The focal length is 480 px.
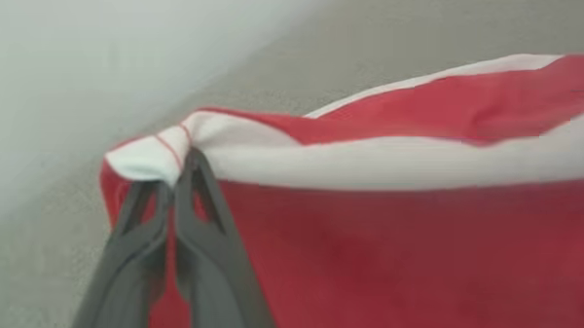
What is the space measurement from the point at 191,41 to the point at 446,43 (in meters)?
0.276

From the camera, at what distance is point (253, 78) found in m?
0.397

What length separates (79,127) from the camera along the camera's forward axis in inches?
18.23

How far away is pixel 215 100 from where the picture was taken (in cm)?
38.0

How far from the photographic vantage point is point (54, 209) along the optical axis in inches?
11.70

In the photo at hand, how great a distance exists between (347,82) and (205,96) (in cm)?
11.3

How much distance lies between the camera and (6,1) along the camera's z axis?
364mm

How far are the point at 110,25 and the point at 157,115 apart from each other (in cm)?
12.1

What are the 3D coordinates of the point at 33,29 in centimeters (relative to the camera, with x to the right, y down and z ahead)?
(-23.7, -12.7, 39.1)

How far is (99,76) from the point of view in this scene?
462mm

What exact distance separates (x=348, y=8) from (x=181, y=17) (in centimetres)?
17.9

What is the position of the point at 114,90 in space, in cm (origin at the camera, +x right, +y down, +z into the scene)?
(-19.0, -8.1, 48.1)

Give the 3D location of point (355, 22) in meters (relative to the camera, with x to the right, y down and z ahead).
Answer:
(0.055, -0.126, 0.442)

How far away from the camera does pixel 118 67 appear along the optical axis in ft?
1.560

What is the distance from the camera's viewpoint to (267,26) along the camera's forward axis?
2.022 feet

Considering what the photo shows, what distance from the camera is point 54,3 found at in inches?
15.69
